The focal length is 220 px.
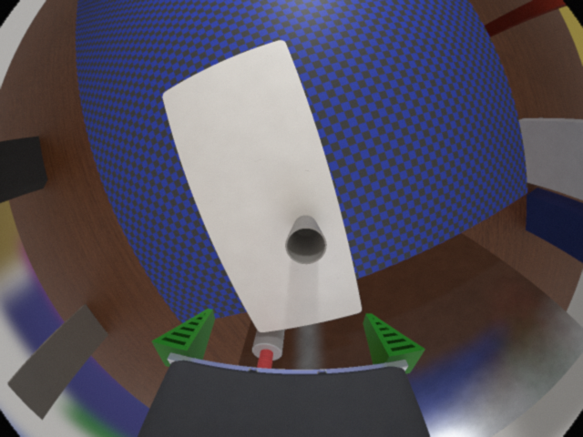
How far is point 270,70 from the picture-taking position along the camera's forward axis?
357 millimetres

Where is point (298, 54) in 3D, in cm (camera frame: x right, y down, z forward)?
(1.4, -32.7, 34.5)

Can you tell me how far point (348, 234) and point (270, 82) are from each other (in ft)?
1.16

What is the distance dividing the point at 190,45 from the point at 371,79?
400mm

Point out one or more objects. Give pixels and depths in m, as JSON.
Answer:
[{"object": "cup", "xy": [305, 241], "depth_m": 0.434}]

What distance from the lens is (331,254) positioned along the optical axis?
1.536 ft

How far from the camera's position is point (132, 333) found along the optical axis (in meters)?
1.61

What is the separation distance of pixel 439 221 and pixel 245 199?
0.45 metres

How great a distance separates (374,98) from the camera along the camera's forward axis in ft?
1.20

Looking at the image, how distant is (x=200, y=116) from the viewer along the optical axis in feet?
1.28

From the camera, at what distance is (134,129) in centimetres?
40.1

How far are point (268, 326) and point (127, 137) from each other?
2.050 feet

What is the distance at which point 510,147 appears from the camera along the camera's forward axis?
35.4 centimetres

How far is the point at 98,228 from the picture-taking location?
1.25 m

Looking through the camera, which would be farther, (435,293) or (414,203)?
(435,293)

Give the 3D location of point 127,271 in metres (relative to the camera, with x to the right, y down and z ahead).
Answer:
(-1.299, 0.423, 1.344)

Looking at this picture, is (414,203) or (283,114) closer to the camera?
(283,114)
